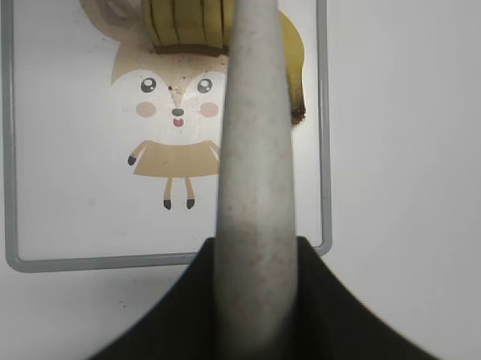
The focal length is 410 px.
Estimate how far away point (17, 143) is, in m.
0.280
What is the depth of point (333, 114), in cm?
30.8
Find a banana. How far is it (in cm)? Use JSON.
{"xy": [189, 12], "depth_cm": 26.4}
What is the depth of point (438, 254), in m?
0.317
